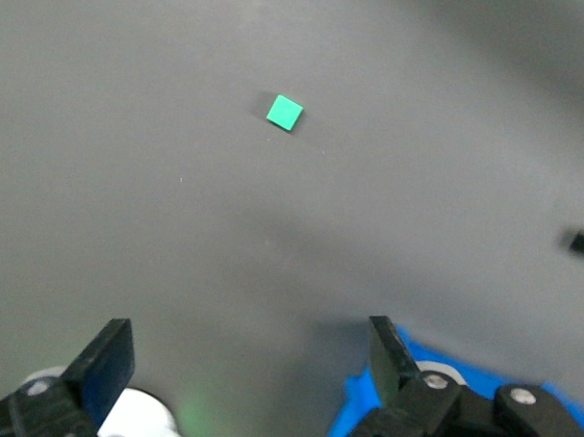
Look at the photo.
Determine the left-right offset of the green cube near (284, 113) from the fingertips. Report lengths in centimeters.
right by 2.0cm

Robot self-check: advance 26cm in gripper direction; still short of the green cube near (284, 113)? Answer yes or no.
yes

